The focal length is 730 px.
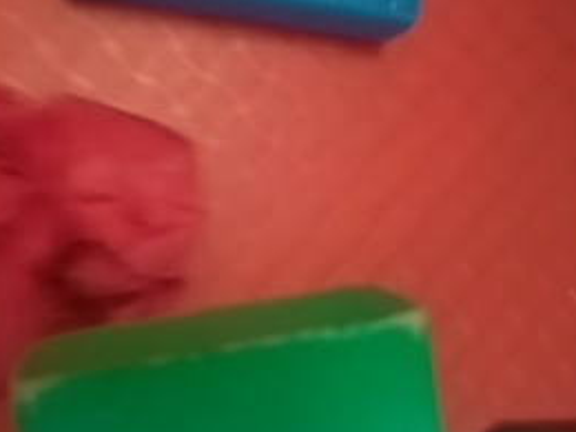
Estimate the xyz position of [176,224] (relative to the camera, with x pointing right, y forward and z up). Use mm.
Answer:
(-16, 102, -1)

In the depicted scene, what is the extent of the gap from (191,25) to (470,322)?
81 millimetres

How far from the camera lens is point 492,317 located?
0.152 m

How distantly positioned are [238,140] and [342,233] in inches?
1.07

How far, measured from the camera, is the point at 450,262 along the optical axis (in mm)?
149

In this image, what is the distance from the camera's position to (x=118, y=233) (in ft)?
0.319

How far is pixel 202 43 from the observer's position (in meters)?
0.136

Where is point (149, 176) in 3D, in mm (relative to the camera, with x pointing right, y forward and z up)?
(-19, 101, 6)

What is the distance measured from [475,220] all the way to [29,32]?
93mm

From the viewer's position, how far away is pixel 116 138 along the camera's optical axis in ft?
0.333

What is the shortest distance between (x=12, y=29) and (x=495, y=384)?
117mm

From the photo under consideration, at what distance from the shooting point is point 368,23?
5.17 inches

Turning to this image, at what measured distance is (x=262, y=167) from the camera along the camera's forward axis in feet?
0.457

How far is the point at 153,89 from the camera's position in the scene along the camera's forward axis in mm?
134

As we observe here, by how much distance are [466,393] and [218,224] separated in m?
0.062

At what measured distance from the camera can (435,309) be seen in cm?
14.8

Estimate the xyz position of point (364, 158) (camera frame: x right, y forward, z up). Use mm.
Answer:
(15, 144, 11)

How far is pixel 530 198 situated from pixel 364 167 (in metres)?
0.037
